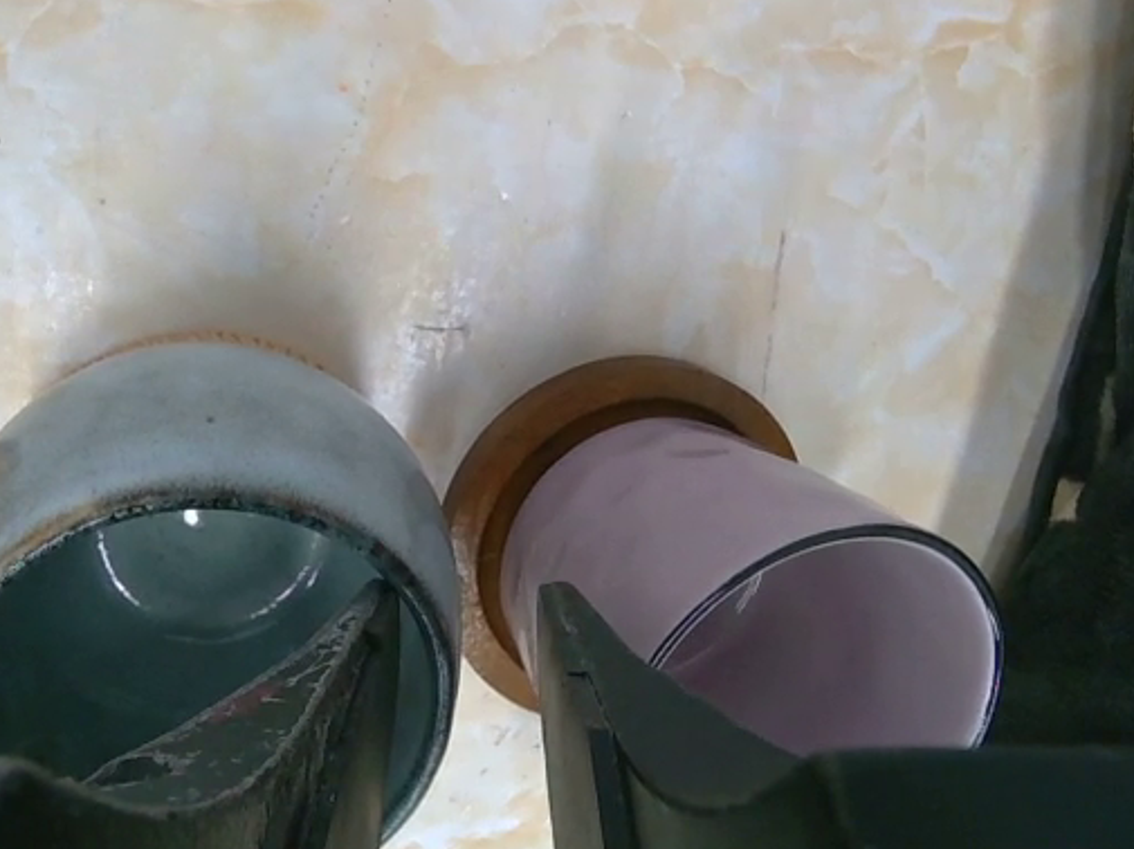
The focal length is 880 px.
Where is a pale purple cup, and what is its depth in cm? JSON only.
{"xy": [829, 623], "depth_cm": 22.3}
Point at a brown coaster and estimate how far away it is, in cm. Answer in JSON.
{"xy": [605, 394], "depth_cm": 22.8}
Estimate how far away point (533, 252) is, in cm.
22.0
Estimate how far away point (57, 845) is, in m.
0.034
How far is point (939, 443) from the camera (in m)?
0.277
